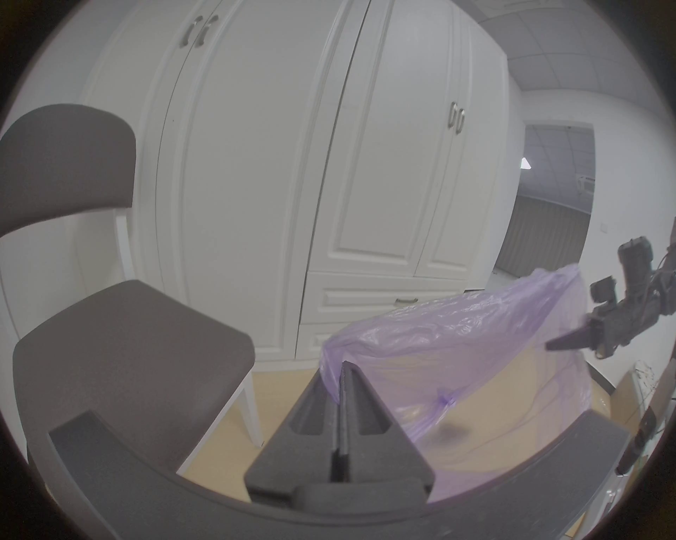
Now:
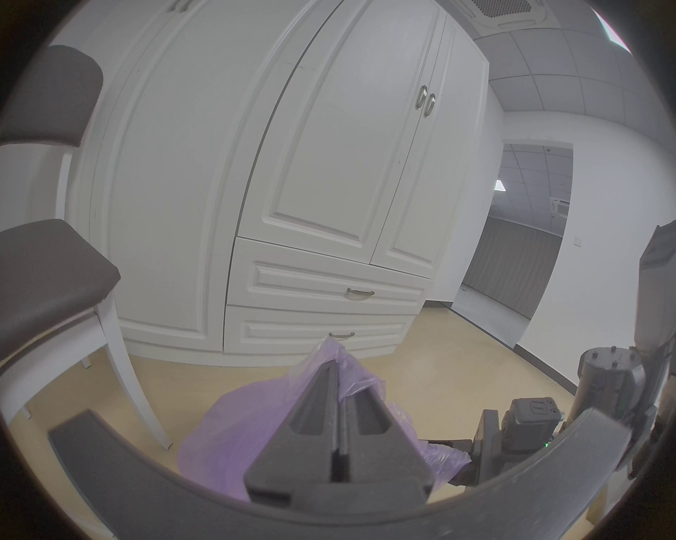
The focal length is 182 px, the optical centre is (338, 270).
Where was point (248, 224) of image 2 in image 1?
[316, 260]
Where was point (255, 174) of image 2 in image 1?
[319, 218]
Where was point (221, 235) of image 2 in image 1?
[294, 271]
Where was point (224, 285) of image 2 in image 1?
[298, 309]
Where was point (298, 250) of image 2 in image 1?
[358, 274]
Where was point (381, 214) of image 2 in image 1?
[423, 234]
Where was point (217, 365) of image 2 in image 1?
[288, 370]
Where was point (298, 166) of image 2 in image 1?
[354, 206]
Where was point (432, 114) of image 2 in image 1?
[463, 129]
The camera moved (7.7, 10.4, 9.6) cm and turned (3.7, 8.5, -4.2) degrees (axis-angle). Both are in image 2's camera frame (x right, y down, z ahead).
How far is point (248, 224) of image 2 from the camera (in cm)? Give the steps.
In image 1: (316, 260)
Lens distortion: too large to triangulate
Depth ≈ 38.9 cm
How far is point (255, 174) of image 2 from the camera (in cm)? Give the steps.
In image 1: (319, 218)
Lens distortion: too large to triangulate
Depth ≈ 35.4 cm
